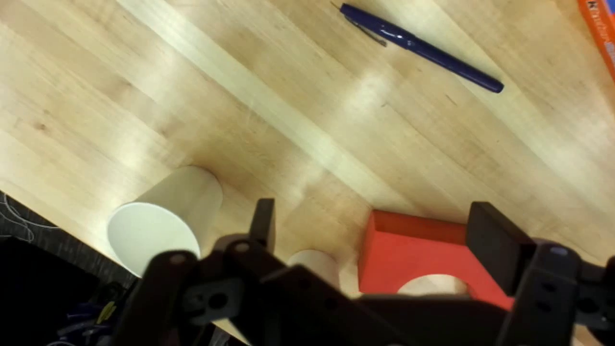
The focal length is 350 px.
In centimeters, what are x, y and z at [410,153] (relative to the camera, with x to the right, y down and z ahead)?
(9.3, -1.8, 32.1)

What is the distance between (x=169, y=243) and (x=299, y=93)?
16.4 cm

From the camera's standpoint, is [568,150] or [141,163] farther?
[141,163]

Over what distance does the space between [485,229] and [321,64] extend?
19.8 cm

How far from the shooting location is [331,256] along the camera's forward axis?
38.0cm

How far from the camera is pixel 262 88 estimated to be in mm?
307

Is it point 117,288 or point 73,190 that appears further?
point 117,288

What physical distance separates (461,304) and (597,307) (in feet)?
0.182

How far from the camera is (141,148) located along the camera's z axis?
34.1 cm

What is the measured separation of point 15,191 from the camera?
14.89 inches

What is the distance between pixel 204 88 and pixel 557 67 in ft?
0.955

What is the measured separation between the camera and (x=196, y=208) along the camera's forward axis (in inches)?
11.48

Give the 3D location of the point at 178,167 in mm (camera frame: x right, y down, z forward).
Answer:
(-127, -5, 347)

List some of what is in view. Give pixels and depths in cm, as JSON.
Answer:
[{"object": "table", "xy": [269, 96], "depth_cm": 31.0}]

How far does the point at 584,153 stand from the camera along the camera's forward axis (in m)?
0.307

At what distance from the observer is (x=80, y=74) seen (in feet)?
1.042

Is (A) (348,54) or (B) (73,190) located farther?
(B) (73,190)

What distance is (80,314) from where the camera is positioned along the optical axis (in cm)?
78.9
